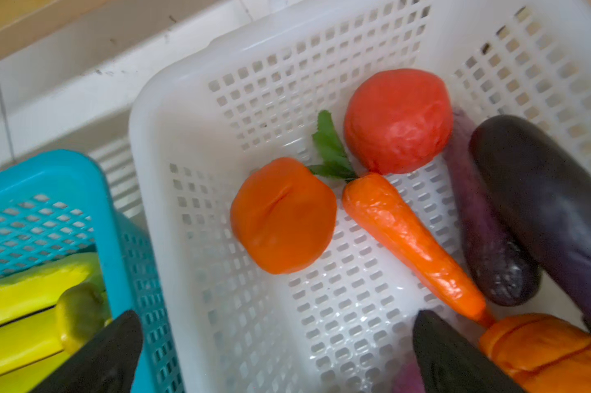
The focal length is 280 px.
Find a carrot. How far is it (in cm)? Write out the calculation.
Pixel: (374, 203)
Edge pixels: (379, 241), (413, 212)
Size in pixels = sqrt((413 - 379)^2 + (241 - 212)^2) = 45 px
Physical size: about 3.2 cm
Depth = focal length * physical size / size in pixels = 280 * 3.2 / 45 = 19.9 cm
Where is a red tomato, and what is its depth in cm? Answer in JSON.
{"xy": [399, 114], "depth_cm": 18.3}
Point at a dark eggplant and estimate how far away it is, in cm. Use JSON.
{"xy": [564, 219], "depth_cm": 14.5}
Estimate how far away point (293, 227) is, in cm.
17.0
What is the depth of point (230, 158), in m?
0.237
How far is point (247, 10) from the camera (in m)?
0.305
